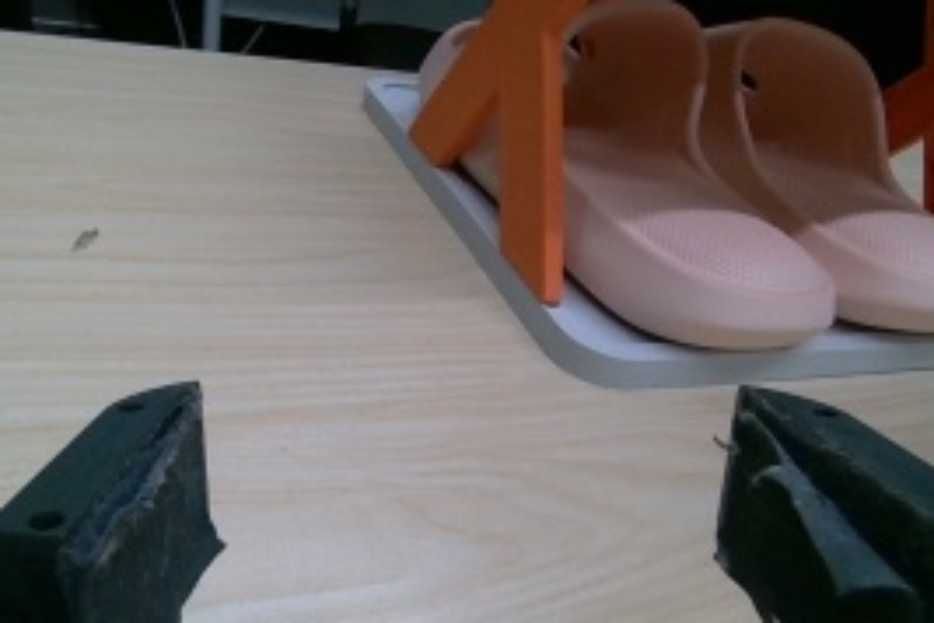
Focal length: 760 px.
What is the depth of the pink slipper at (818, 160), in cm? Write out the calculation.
True size ≈ 15.2 cm
Edge pixels: (732, 25), (927, 331)
Size in pixels = √((927 − 732)² + (331 − 25)²) = 363 px
Distance = focal length × true size ÷ size in pixels = 760 × 15.2 ÷ 363 = 31.8 cm
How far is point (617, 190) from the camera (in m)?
0.278
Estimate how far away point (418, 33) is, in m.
1.345
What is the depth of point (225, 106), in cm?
37.4
